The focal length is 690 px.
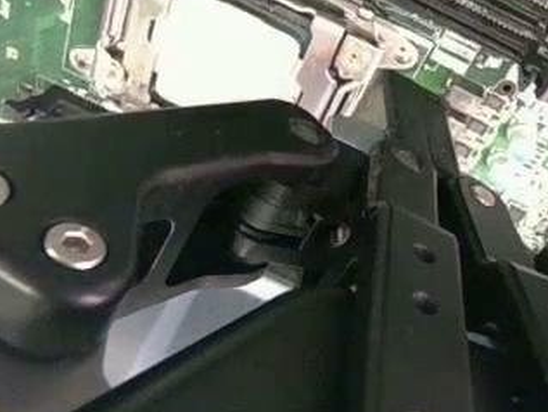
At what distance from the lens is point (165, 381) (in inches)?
2.73

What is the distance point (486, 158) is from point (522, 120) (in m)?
0.018

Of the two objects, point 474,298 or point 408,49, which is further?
point 408,49

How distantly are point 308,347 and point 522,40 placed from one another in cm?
13.6

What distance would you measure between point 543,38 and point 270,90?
8.4cm

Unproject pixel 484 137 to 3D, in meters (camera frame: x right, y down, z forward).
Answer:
(0.066, -0.021, 0.209)

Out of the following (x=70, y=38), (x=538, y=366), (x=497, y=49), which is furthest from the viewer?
(x=70, y=38)

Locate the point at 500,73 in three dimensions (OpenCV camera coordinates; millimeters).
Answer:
(67, -39, 194)

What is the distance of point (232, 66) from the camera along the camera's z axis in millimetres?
212

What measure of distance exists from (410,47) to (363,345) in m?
0.138

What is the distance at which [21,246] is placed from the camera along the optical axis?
72mm

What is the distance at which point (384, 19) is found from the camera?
0.193 metres

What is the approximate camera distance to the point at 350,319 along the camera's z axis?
0.085 meters

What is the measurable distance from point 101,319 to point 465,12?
5.67 inches

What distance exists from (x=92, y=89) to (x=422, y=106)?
13.9 centimetres

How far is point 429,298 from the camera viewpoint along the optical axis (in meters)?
0.085

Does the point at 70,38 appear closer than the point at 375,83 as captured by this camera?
No

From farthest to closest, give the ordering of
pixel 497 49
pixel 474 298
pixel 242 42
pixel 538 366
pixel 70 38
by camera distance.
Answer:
pixel 70 38
pixel 242 42
pixel 497 49
pixel 474 298
pixel 538 366

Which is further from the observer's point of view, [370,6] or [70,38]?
[70,38]

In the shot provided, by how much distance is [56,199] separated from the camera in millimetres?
79

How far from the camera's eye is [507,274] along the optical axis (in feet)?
0.324

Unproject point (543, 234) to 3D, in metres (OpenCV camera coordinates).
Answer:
(0.092, 0.010, 0.227)

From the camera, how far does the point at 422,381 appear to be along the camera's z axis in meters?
0.072
